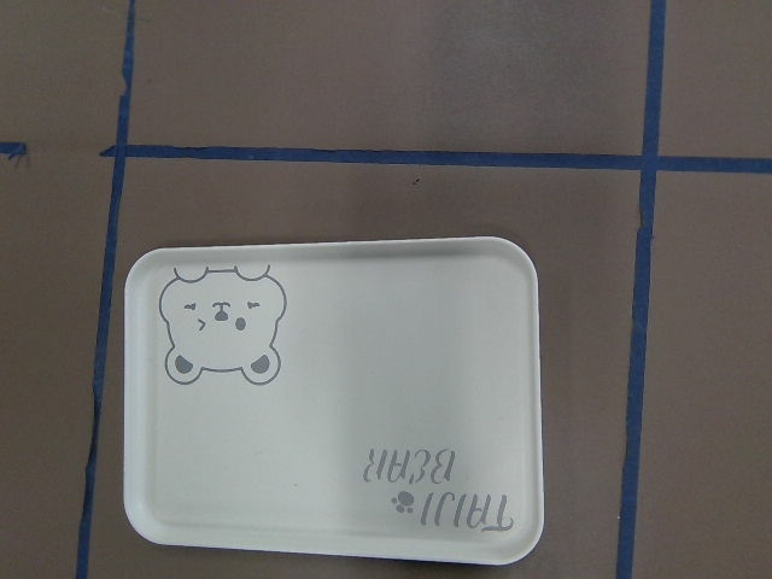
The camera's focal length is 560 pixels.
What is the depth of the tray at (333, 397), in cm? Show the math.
Physical size ≈ 31.2 cm
Edges: (124, 401), (539, 401)
Apparent size = 539 - 124 = 415 px
Distance = focal length × physical size / apparent size = 560 × 31.2 / 415 = 42.1 cm
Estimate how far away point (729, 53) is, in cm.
37.8
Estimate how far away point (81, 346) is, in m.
0.45
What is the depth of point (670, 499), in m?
0.37
